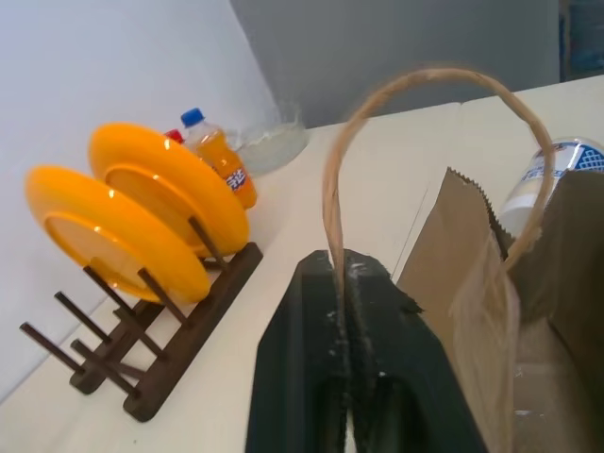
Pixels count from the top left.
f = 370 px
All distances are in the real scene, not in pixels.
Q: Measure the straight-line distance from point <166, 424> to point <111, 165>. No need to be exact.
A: They're about 9 inches apart.
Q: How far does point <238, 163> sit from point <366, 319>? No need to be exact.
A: That's roughly 19 inches.
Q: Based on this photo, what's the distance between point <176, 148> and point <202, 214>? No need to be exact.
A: I'd say 3 inches.
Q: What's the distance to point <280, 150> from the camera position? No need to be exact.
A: It's about 24 inches away.
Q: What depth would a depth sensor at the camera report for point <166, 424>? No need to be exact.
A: 12 inches.
